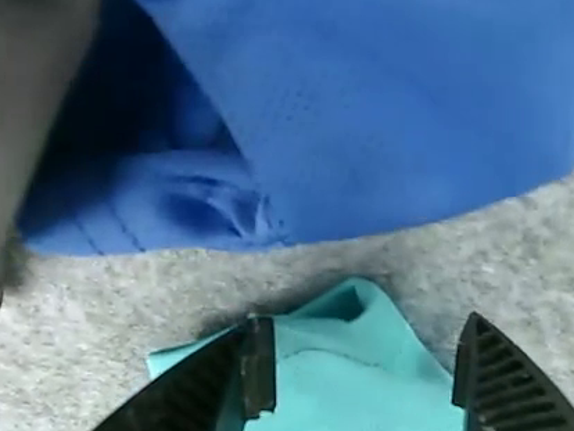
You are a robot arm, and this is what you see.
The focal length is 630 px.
How far away from the viewer does the spot at (344, 161) sit? Give it in centimeters. Leave out the unit. 8.4
Is it the spot at (154, 270) or the spot at (42, 219) that's farther from the camera? spot at (154, 270)
Which sits further from the lens, the spot at (477, 305) or the spot at (337, 81)? spot at (477, 305)
Give the depth of the spot at (241, 183) relative to the camera. Give it in centimeters. Leave out the unit. 10.4
Less than 20 centimetres between the lens and the spot at (509, 245)? (yes/no) yes
Judging from the image, how far is the spot at (154, 270) from the spot at (42, 219)? Give it in centimeters. Leave out the unit. 3.9
distance from the spot at (337, 81) to the spot at (344, 161)? Give it in centimeters. Leave out the unit. 1.1
